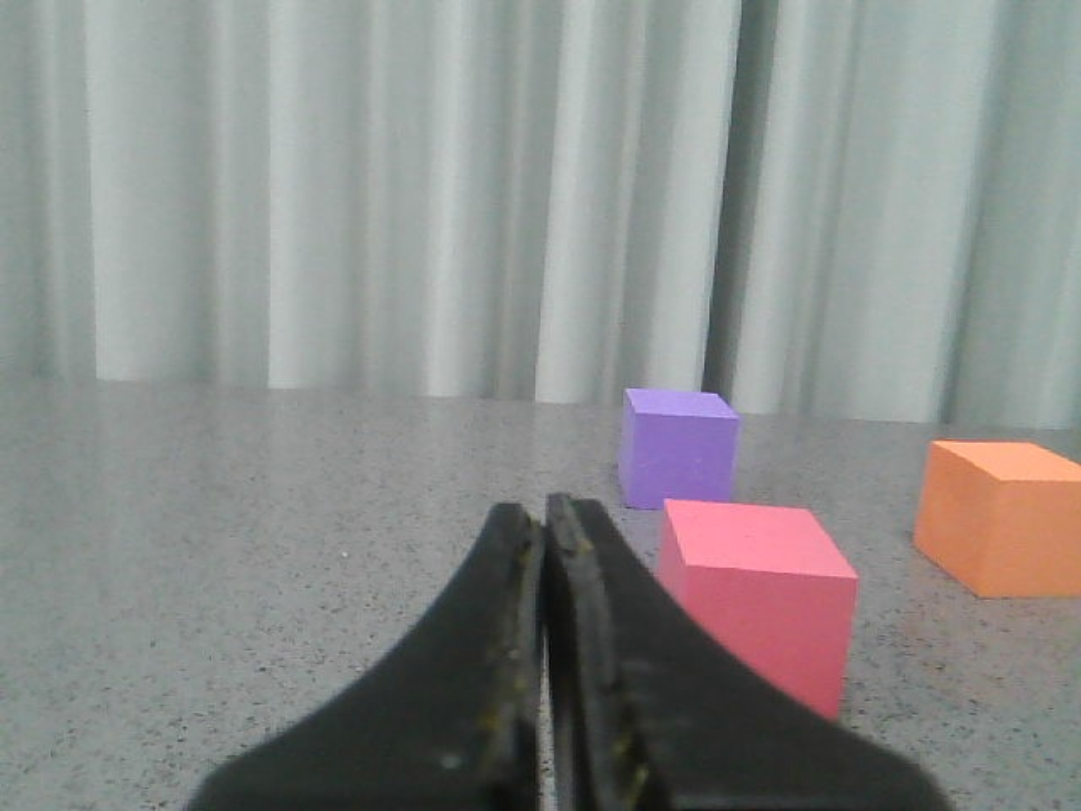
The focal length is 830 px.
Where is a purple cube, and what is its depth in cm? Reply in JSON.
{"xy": [678, 446], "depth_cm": 48.6}
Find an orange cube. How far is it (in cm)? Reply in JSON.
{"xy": [1000, 506], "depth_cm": 39.9}
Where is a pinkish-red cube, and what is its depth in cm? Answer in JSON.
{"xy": [760, 575], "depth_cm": 28.6}
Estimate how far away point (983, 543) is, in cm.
40.7
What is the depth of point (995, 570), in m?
0.407
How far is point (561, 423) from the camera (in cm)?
66.6
